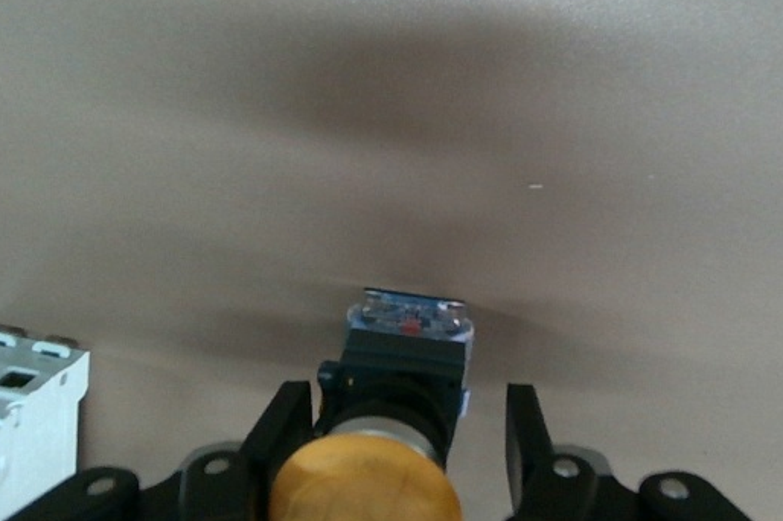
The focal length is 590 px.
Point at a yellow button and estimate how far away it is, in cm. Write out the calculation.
Position in the image: (366, 506)
Edge pixels: (270, 498), (457, 498)
Size in pixels = 457 - 270 = 187 px
Physical size ≈ 3.6 cm
Distance from the camera = focal length · physical size / size in pixels = 590 · 3.6 / 187 = 11.4 cm
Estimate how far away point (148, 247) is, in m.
0.183
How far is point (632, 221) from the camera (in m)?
0.177
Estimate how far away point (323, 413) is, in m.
0.144
